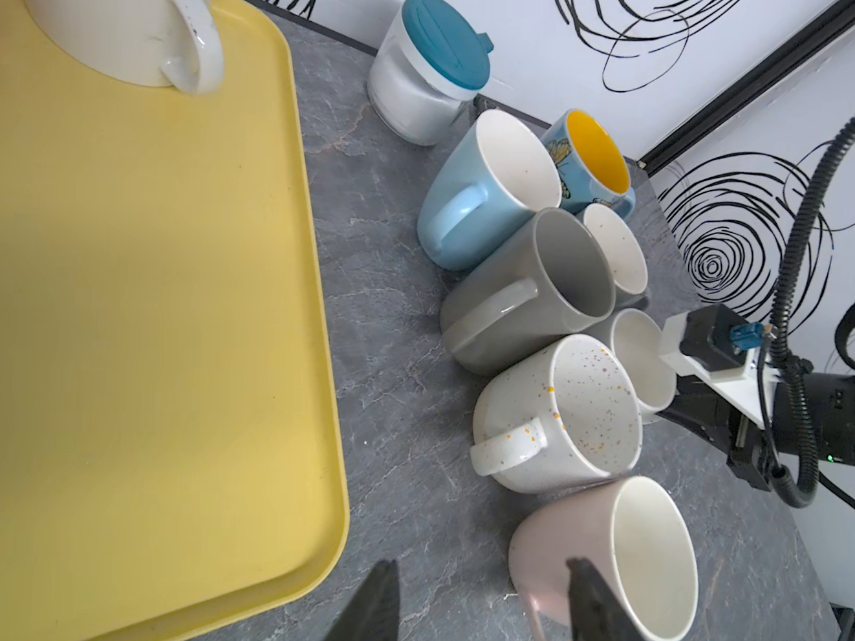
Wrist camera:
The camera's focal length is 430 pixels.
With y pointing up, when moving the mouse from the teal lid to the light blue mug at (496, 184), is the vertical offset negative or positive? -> negative
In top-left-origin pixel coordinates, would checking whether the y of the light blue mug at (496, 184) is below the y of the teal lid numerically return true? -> no
